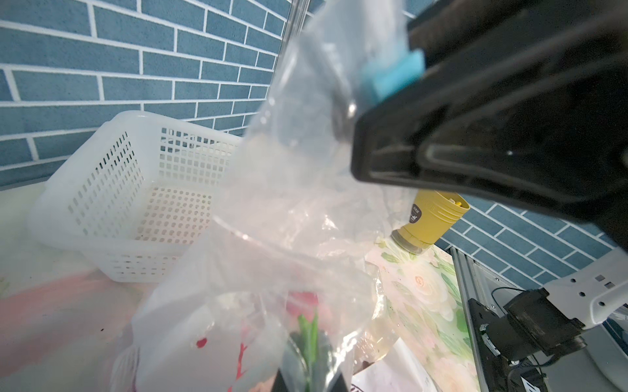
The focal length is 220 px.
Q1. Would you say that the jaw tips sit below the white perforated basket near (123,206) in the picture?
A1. Yes

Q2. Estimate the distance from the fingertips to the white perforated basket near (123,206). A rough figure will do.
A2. Around 13 inches

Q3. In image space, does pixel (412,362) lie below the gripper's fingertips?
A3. Yes

